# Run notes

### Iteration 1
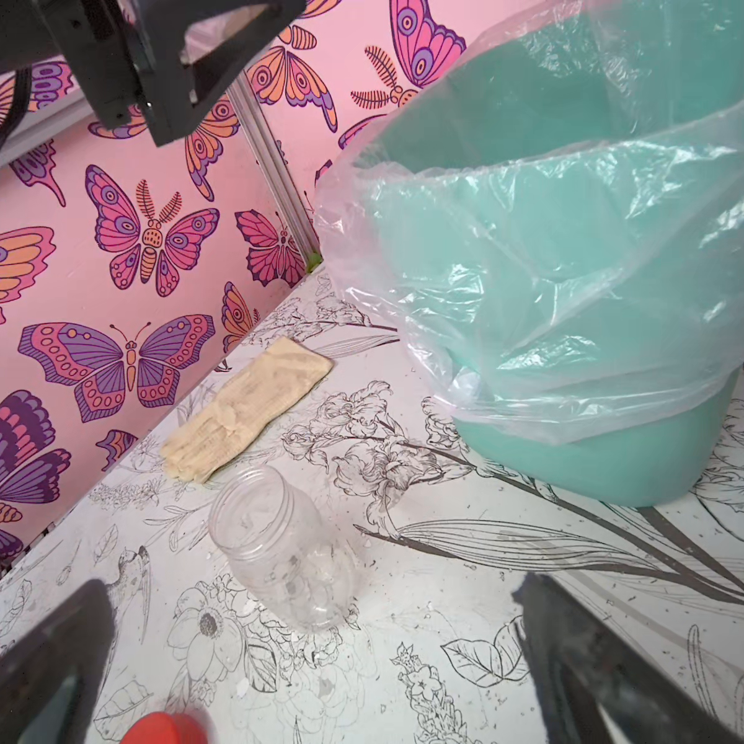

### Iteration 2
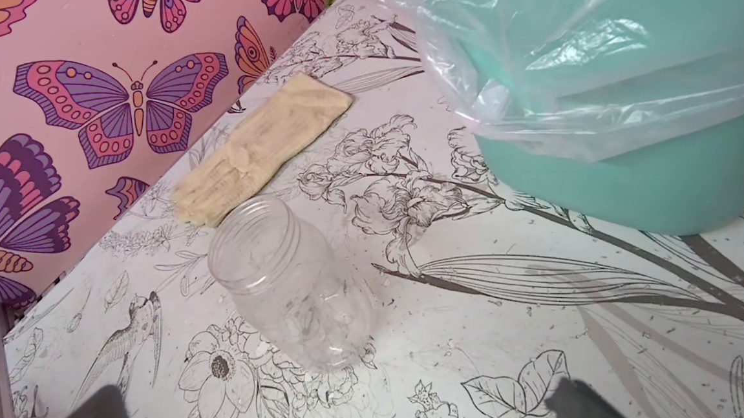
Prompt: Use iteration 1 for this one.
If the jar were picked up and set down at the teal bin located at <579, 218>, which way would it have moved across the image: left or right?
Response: right

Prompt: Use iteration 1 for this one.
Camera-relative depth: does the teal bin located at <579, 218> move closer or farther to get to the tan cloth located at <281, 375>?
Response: farther

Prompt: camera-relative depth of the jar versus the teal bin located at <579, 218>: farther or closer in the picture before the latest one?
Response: farther

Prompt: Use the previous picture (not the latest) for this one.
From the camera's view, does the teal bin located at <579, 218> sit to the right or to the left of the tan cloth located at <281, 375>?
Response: right

